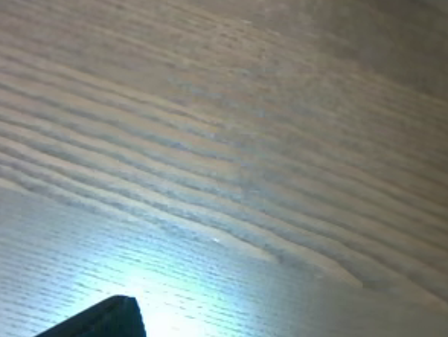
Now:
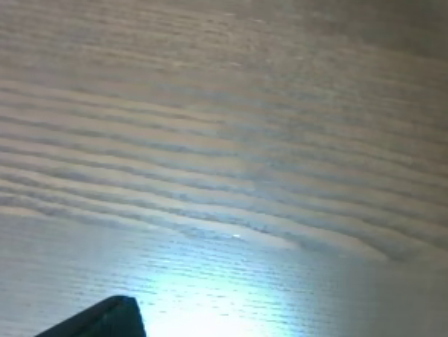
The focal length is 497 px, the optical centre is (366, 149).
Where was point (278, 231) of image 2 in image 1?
[258, 241]
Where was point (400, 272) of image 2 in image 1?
[371, 300]
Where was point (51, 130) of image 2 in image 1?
[48, 105]
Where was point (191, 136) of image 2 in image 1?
[188, 134]
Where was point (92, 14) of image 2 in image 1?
out of view
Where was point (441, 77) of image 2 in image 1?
[441, 116]
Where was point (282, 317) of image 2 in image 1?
[248, 329]
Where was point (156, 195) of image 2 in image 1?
[142, 187]
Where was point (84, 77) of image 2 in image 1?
[92, 58]
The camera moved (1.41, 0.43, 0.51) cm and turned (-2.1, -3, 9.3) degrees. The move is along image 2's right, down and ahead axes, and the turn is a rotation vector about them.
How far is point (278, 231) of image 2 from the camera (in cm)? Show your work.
In image 1: (258, 241)
Lens distortion: small
With the camera's turn undone = (258, 241) rotated by (2.1, 3, -9.3) degrees = (300, 235)
Parallax in x = 300 - 278 = 22 px
Pixels from centre = 300 - 366 = -66 px
Depth = (focal length * move right - pixels from centre * move ahead) / parallax = (497 * 1.41 - (-66) * 0.51) / 22 = (700.77 - (-33.66)) / 22 = 734.43 / 22 = 33.4 cm
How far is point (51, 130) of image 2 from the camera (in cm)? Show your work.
In image 1: (48, 105)
Lens distortion: small
With the camera's turn undone = (48, 105) rotated by (2.1, 3, -9.3) degrees = (79, 137)
Parallax in x = 79 - 51 = 28 px
Pixels from centre = 79 - 366 = -287 px
Depth = (focal length * move right - pixels from centre * move ahead) / parallax = (497 * 1.41 - (-287) * 0.51) / 28 = (700.77 - (-146.37)) / 28 = 847.14 / 28 = 30.3 cm
